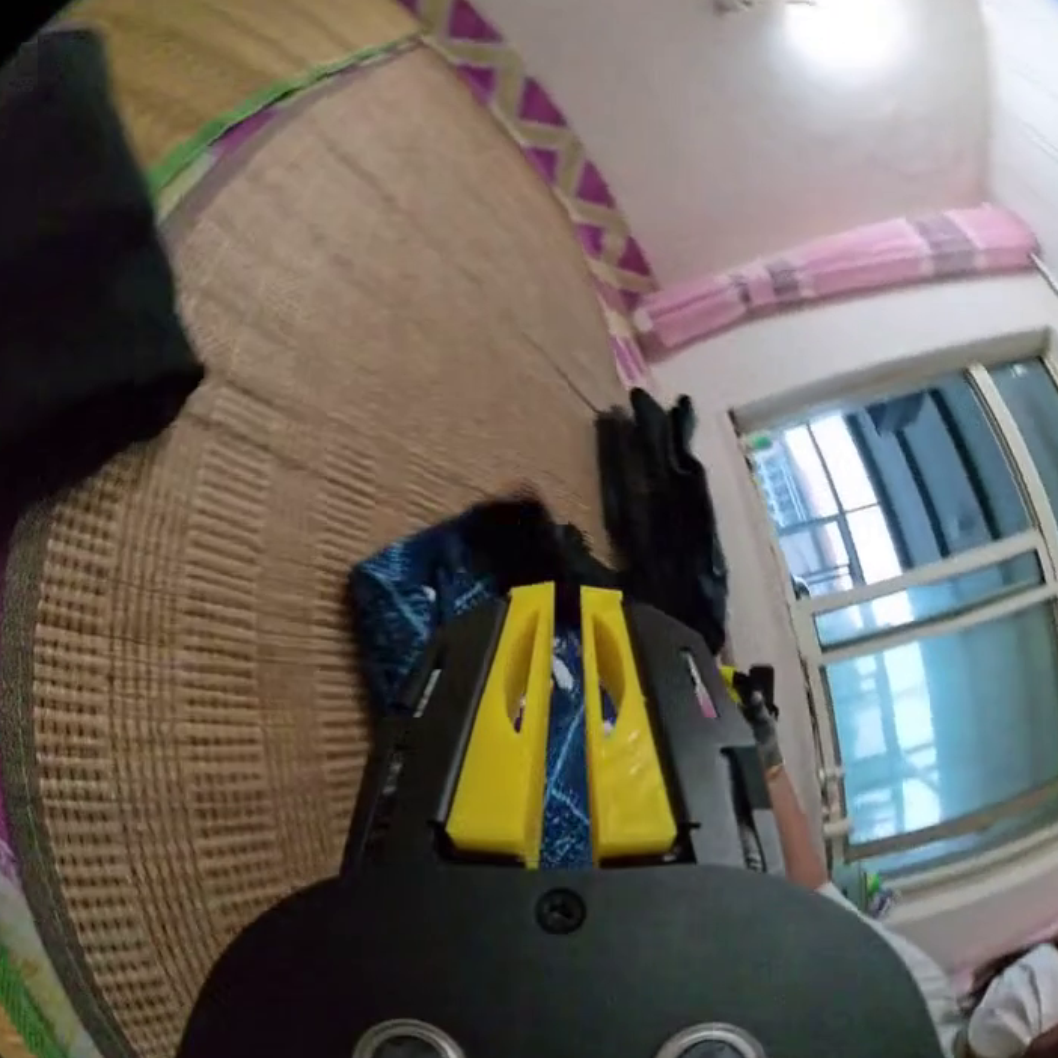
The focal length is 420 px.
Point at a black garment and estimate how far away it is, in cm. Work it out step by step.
Location: (660, 525)
Endpoints: (611, 535), (713, 514)
Size in pixels = √((713 − 611)² + (535 − 514)²) = 104 px
True size ≈ 15.7 cm
Depth = focal length × true size ÷ size in pixels = 420 × 15.7 ÷ 104 = 63.4 cm
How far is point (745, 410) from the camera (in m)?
1.669
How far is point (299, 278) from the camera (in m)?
0.221
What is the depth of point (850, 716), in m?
1.421
